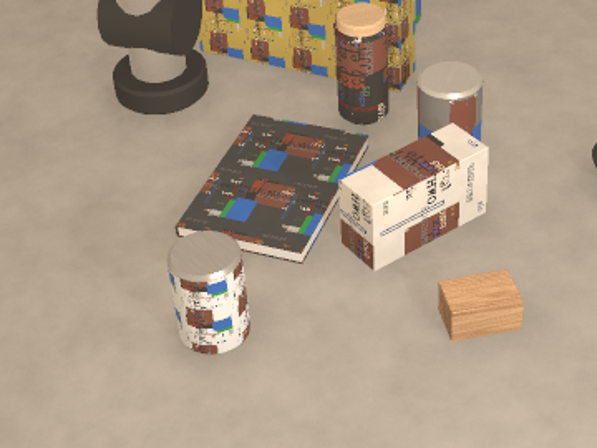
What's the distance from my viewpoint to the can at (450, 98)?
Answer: About 141 cm from the camera.
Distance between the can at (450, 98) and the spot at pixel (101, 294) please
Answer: Roughly 44 cm in a straight line.
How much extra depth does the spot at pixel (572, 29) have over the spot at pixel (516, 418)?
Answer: Looks like 51 cm.
